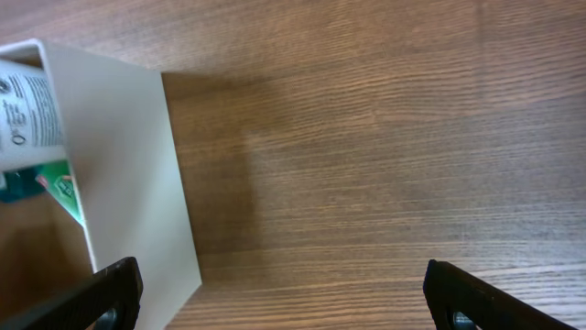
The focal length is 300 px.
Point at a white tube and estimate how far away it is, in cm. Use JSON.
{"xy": [31, 138], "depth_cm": 14.9}
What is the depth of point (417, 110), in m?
0.215
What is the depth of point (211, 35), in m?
0.231
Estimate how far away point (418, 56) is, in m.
0.209
